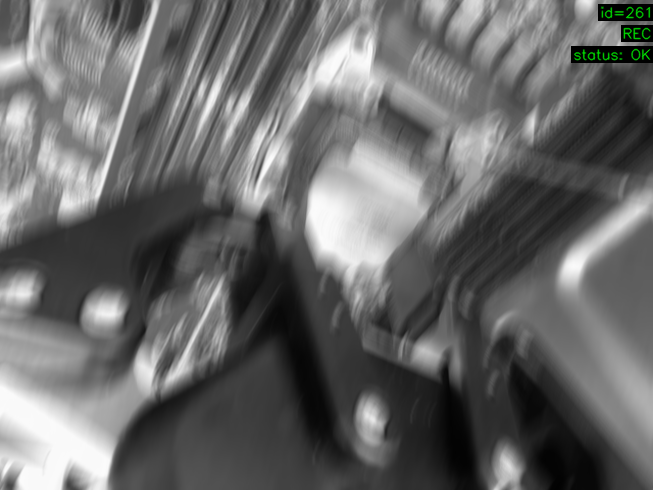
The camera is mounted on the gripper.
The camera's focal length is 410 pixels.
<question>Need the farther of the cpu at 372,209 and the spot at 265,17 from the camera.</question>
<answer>cpu at 372,209</answer>
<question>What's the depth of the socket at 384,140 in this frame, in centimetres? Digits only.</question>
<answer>14.4</answer>
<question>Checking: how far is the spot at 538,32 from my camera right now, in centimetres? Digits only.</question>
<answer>12.4</answer>
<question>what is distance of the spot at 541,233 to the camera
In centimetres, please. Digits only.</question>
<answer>16.2</answer>
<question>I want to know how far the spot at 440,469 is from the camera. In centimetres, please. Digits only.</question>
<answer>6.9</answer>
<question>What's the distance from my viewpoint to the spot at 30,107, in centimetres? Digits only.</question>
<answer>14.4</answer>
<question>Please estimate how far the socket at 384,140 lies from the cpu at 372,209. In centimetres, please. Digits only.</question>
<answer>2.5</answer>
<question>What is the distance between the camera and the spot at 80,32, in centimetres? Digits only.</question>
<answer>13.0</answer>
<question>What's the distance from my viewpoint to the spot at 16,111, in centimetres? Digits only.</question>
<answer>14.4</answer>
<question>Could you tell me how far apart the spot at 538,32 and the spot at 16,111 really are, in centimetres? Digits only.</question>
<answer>18.0</answer>
